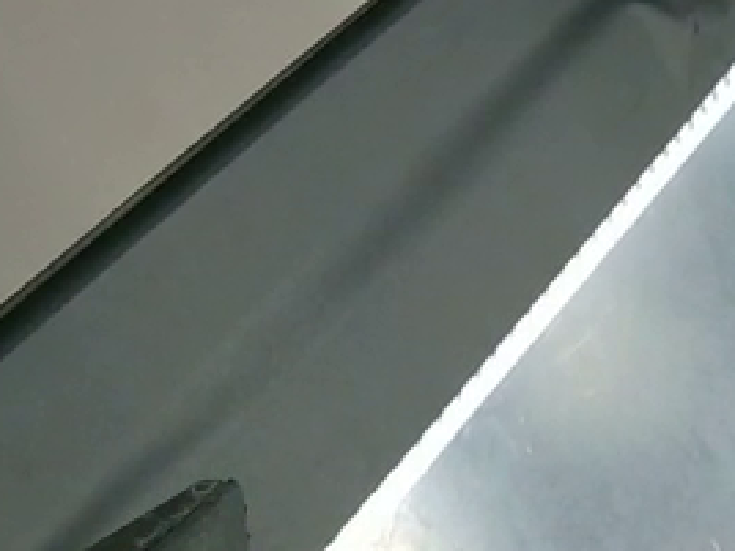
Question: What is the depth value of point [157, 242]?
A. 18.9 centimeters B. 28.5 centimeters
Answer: B.

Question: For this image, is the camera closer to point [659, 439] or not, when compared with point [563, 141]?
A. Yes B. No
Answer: B.

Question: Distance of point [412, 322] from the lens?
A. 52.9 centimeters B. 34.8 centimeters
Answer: B.

